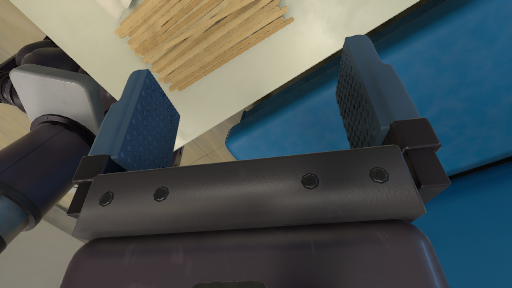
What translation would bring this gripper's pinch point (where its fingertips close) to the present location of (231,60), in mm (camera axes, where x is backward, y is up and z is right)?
(-190, 80, -29)

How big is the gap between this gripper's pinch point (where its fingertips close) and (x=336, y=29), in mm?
214

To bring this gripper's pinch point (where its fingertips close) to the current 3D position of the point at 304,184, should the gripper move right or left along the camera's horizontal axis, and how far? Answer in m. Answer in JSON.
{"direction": "right", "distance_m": 0.017}

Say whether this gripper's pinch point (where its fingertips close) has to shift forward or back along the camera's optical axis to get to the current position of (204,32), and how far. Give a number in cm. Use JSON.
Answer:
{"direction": "forward", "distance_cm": 17.0}

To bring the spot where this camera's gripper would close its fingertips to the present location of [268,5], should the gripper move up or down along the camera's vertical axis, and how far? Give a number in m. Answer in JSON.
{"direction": "up", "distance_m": 0.128}

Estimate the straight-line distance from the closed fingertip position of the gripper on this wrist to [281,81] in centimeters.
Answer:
21.2

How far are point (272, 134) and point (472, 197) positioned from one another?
0.669m

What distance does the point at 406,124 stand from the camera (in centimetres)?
7.4

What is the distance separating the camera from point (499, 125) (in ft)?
2.310

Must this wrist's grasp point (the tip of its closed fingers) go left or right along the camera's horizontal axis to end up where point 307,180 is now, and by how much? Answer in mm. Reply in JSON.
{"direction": "right", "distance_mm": 18}

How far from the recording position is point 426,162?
0.068 m

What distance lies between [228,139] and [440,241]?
0.766m

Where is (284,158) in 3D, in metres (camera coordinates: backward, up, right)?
(-0.069, -0.004, 0.008)

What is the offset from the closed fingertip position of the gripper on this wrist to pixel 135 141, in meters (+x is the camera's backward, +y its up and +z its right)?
(0.027, -0.032, -0.048)

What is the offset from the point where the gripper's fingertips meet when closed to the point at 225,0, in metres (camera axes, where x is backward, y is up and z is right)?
(-0.146, 0.135, -0.032)

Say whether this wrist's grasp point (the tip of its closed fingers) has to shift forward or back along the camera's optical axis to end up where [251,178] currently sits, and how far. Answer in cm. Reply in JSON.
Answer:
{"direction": "back", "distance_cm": 6.0}

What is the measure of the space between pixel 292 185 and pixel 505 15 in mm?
814

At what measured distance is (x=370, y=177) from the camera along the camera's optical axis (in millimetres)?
61

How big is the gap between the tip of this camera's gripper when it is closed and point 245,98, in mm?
224

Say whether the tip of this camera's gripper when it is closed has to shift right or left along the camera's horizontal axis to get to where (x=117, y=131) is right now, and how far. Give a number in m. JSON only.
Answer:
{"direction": "left", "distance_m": 0.053}
